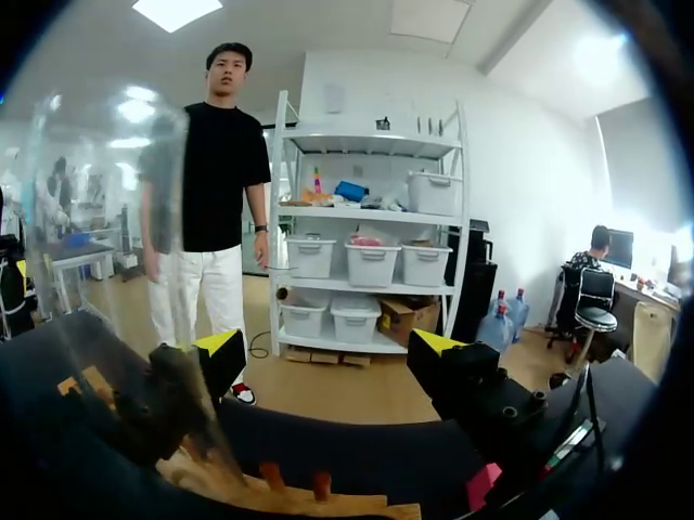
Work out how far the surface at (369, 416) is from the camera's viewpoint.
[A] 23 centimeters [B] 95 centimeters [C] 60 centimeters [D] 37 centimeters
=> [B] 95 centimeters
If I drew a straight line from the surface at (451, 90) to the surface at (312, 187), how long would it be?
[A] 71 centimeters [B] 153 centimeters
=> [B] 153 centimeters
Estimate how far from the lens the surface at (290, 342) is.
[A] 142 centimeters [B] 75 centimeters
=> [A] 142 centimeters
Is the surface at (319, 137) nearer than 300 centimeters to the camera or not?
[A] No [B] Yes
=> [B] Yes
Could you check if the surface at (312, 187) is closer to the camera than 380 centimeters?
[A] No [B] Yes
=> [B] Yes
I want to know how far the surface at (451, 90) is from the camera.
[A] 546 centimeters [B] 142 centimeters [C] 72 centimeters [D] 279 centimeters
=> [B] 142 centimeters
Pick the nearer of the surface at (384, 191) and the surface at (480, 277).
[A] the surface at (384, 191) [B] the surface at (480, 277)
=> [B] the surface at (480, 277)
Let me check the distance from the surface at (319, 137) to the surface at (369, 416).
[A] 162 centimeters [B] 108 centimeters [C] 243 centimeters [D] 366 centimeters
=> [A] 162 centimeters
